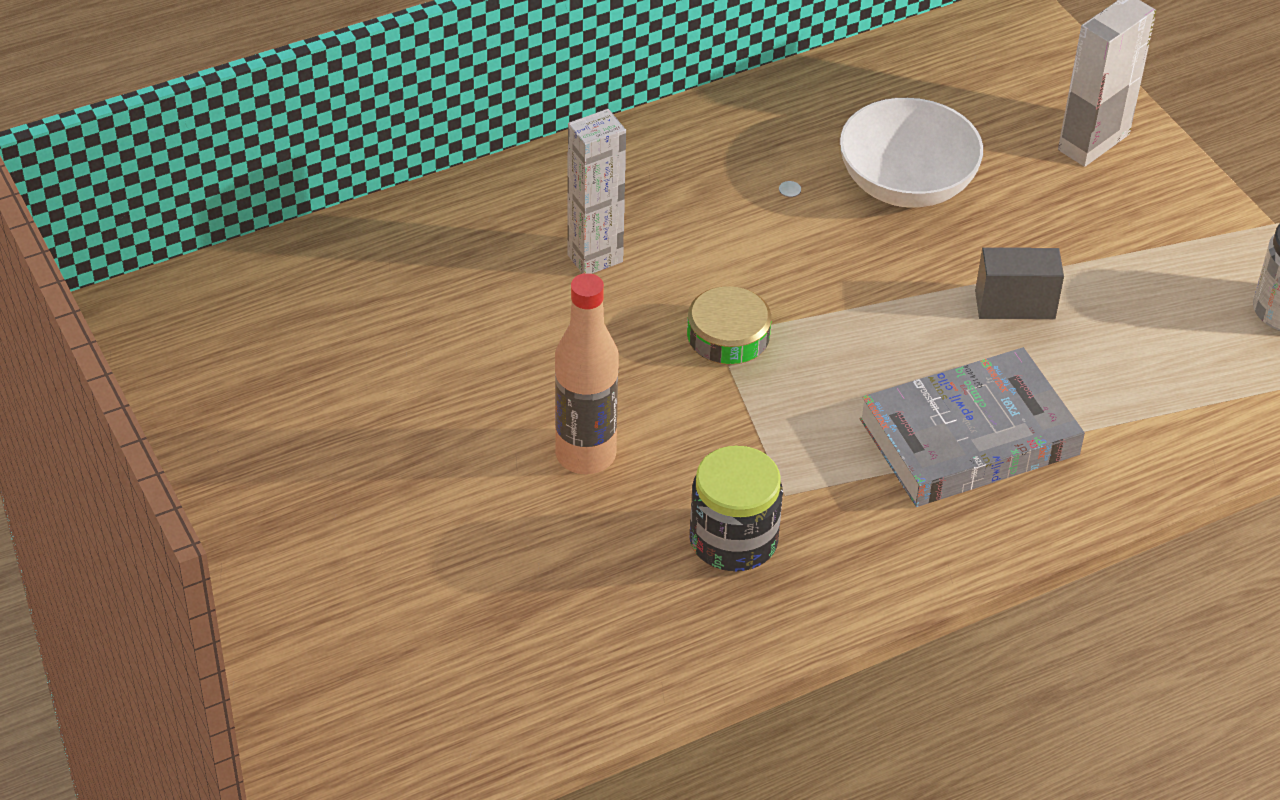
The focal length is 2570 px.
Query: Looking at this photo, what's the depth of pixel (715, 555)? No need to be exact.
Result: Roughly 8 ft
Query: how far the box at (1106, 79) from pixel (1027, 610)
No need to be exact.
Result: Roughly 4 ft
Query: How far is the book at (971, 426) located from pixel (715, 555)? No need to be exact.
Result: Roughly 1 ft
